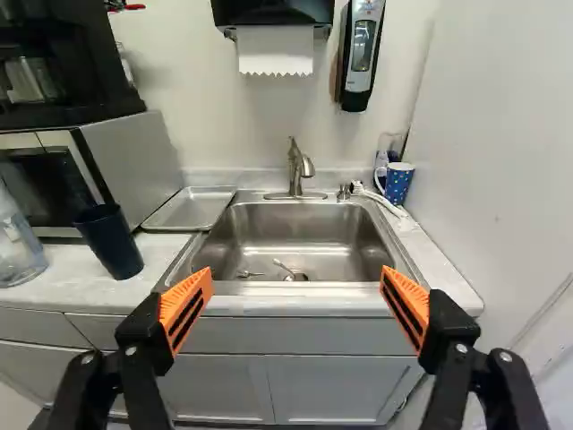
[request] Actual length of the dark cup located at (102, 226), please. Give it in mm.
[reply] 178 millimeters.
